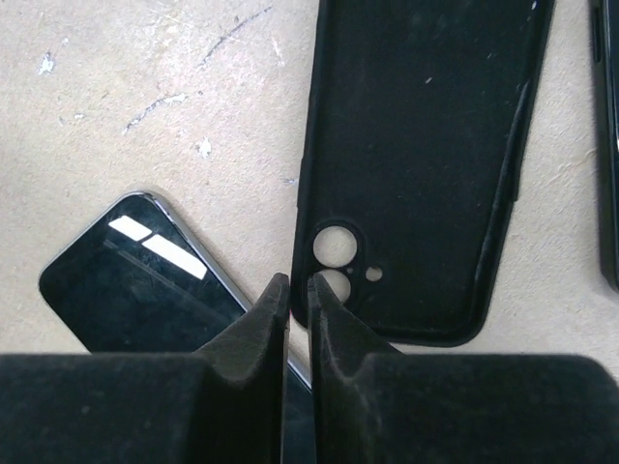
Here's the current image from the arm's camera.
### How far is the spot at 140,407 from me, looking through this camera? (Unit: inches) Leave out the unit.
1.4

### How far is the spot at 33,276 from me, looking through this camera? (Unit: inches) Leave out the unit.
7.2

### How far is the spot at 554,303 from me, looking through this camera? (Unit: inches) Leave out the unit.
6.5

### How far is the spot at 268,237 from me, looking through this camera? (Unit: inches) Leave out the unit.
6.7

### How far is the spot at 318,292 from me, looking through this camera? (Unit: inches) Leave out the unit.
5.1

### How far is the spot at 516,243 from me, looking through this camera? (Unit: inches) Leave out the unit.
6.4

